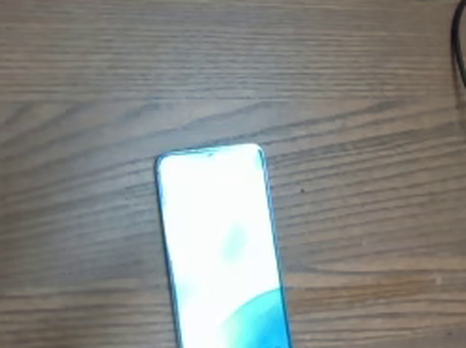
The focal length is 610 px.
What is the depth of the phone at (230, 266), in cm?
41.2
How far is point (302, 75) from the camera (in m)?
0.456
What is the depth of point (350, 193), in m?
0.450
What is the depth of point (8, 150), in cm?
39.5
